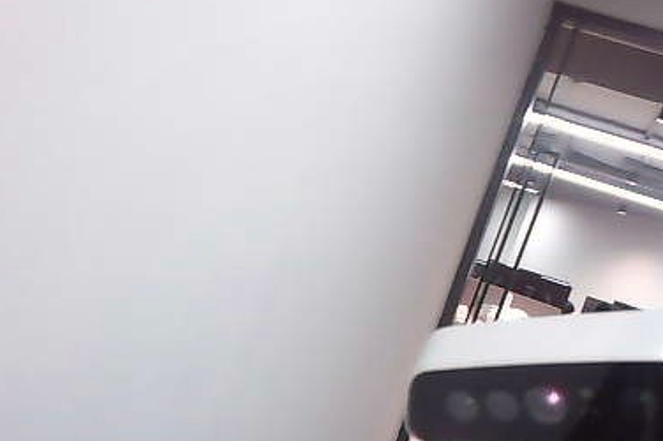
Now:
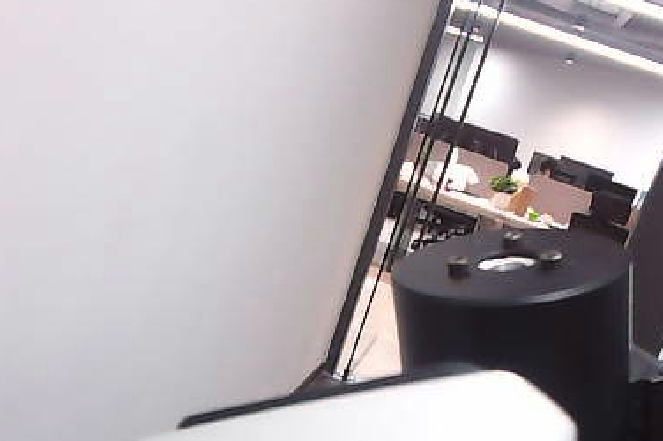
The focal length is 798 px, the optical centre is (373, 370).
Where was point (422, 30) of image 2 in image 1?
[480, 182]
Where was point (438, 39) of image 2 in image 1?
[495, 191]
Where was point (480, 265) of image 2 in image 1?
moved
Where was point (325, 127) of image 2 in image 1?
[384, 274]
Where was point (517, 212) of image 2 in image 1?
hidden
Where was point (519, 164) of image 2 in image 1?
[572, 308]
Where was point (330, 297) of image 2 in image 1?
[383, 431]
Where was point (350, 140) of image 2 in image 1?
[407, 284]
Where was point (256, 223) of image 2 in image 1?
[315, 361]
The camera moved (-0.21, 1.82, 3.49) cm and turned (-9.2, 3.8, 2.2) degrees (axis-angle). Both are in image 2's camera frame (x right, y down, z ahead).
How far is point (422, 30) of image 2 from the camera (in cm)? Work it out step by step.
In image 1: (480, 182)
Lens distortion: small
Corrected for the turn = (480, 182) rotated by (9.2, -3.8, -2.2) degrees = (421, 39)
Disparity in y = 39 - 30 = 9 px, too small to triangulate
Depth ~ 255.7 cm
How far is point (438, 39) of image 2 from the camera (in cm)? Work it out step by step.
In image 1: (495, 191)
Lens distortion: small
Corrected for the turn = (495, 191) rotated by (9.2, -3.8, -2.2) degrees = (436, 48)
Disparity in y = 48 - 39 = 9 px, too small to triangulate
Depth ~ 275.8 cm
